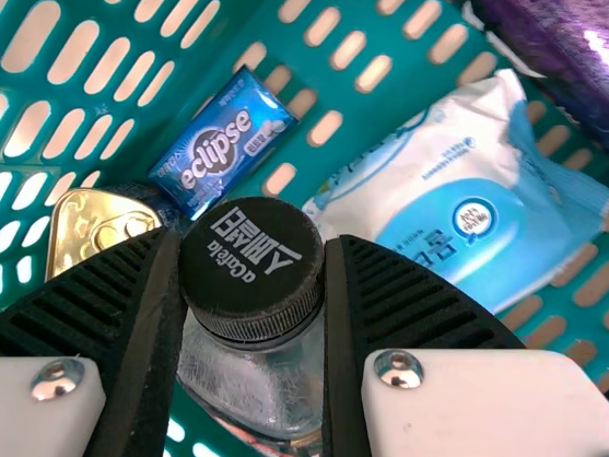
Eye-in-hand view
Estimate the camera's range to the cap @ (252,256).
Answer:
Approximately 11 cm.
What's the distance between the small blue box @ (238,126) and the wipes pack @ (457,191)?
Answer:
I get 11 cm.
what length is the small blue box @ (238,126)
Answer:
About 7 cm.
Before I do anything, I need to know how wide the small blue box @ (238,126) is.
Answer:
Probably around 4 cm.
